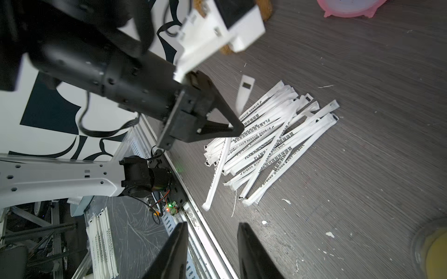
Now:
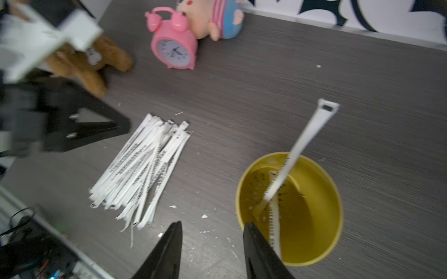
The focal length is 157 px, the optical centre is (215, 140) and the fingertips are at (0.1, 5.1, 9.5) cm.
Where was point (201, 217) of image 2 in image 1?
[325, 233]
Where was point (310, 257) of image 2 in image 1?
out of view
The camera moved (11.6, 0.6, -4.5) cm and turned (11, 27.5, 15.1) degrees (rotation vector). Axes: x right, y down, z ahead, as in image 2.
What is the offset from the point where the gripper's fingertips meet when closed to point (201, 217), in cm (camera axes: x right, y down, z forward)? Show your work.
Same point in image 1: (325, 233)
Lens distortion: small
Without the rotation = (325, 233) rotated by (-11, -27.5, -15.1) degrees = (263, 232)
Parallax in x = 263 - 201 = 62 px
Pixels from centre = 263 - 215 = 48 px
Depth = (focal length × move right - pixels from centre × move ahead) / parallax = (157 × 11.6 - 48 × (-4.5)) / 62 = (1821.2 - (-216)) / 62 = 2037.2 / 62 = 32.9 cm
Right of the camera ≈ -2.8 cm
Down from the camera ≈ 15.0 cm
Offset = (right, down, depth) - fingertips = (-2.8, 15.0, 32.9) - (0.1, 5.1, 9.5) = (-2.9, 9.9, 23.4) cm
If I closed now, would that point be between the fingertips? no
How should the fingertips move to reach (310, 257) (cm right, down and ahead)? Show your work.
Same point in image 1: out of view, so can't triangulate
Depth by eye ≈ 17.7 cm
Right of the camera ≈ 10.9 cm
Down from the camera ≈ 12.4 cm
Offset = (right, down, depth) - fingertips = (10.9, 12.4, 17.7) - (0.1, 5.1, 9.5) = (10.8, 7.3, 8.2) cm
If I closed now, would that point be between the fingertips? no
